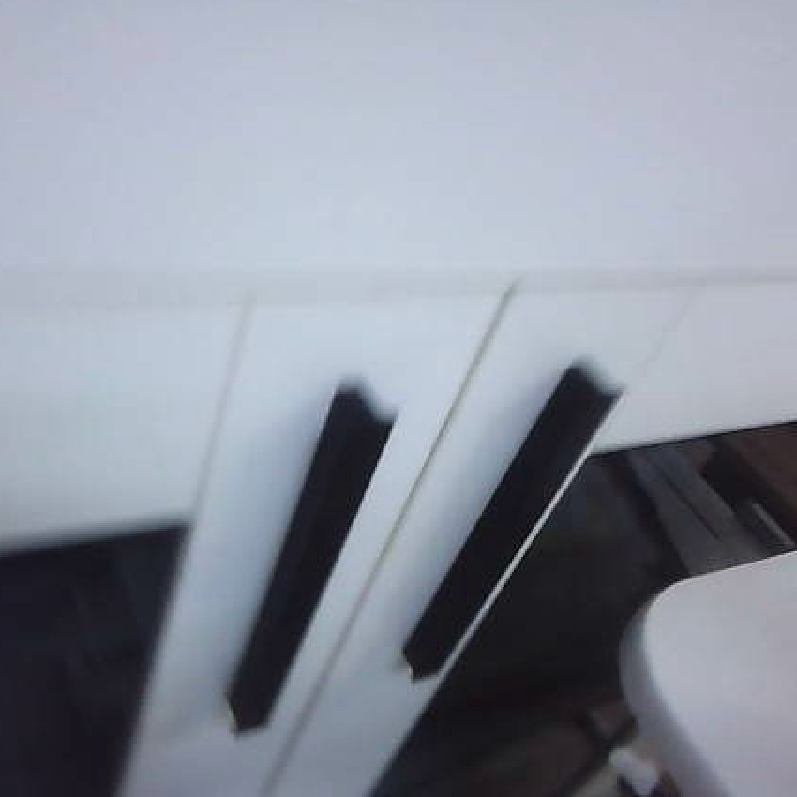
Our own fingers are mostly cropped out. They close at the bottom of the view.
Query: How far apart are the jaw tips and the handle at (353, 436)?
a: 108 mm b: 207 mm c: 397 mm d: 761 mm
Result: a
